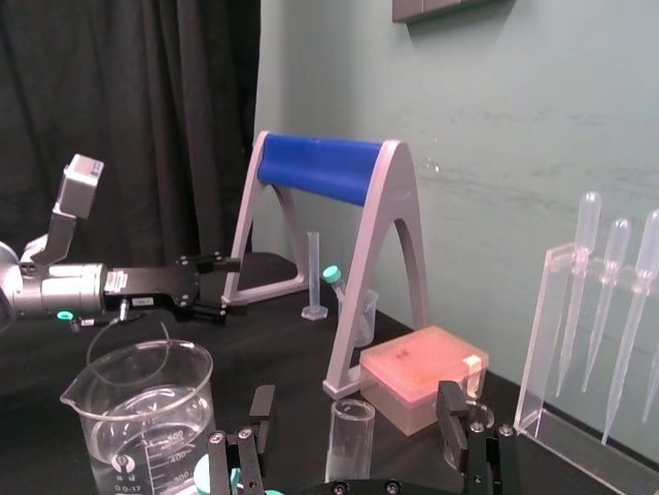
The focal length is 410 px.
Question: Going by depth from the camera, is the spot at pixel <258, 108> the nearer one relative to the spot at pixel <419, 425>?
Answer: No

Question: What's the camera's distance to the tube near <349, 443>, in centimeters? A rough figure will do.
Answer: 15

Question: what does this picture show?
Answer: it shows a robot's workspace with lab glassware, plastic pipettes and a blue roll on a stand, all on a black table.

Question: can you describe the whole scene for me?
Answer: a black-covered table holds lab items, including a beaker of clear liquid, a box with a pinkish lid, a stand with a blue roll and a clear rack of plastic pipettes. another robot arm reaches in from the left, and black gripper fingers show at the bottom. behind it all are a dark curtain and a pale green-grey wall.

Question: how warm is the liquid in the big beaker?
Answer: i can't tell its temperature from a photo.

